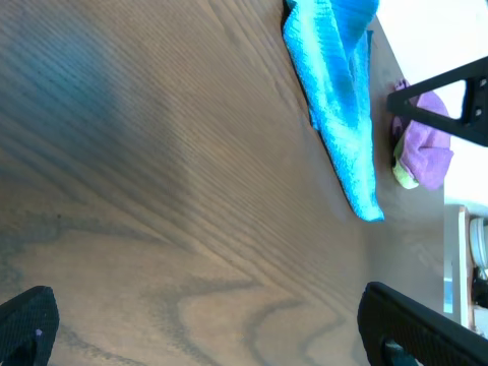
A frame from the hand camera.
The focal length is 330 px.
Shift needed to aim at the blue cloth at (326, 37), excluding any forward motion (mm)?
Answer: 132 mm to the right, 59 mm up
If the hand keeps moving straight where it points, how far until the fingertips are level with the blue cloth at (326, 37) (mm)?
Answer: 309 mm
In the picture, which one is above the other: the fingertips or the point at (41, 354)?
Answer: the fingertips
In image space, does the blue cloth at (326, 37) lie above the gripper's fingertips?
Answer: yes
